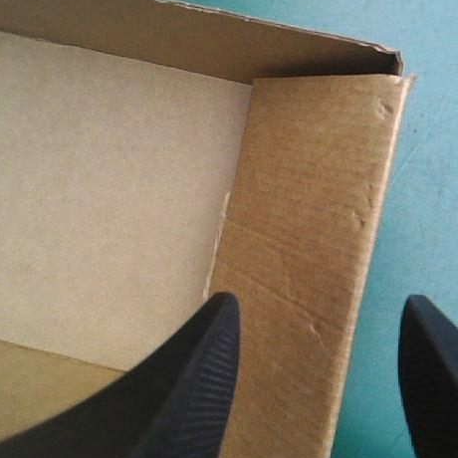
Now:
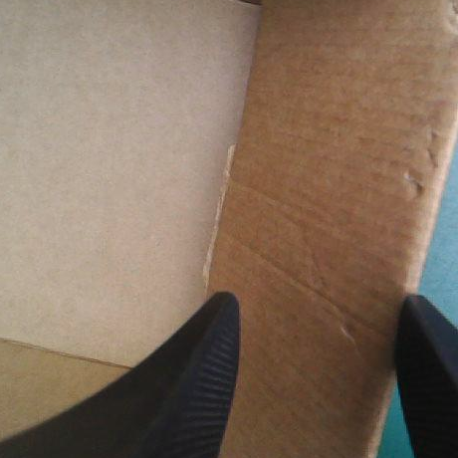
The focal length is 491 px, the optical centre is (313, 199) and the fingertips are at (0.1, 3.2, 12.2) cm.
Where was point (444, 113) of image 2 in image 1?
[376, 171]
